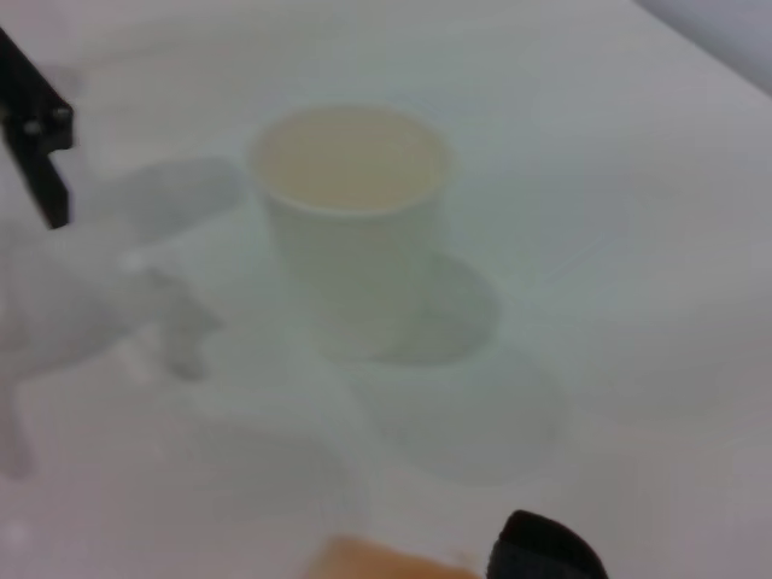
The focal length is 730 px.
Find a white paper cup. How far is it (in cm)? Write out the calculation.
Location: (352, 177)
Edge pixels: (333, 106), (405, 333)
Apparent span = sqrt((405 - 333)^2 + (333 - 106)^2) = 238 px
True span: about 10.1 cm
Distance from the camera = focal length * true span / apparent span = 730 * 10.1 / 238 = 31.0 cm
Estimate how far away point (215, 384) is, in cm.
30.1
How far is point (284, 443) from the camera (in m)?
0.281
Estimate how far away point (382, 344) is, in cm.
31.5
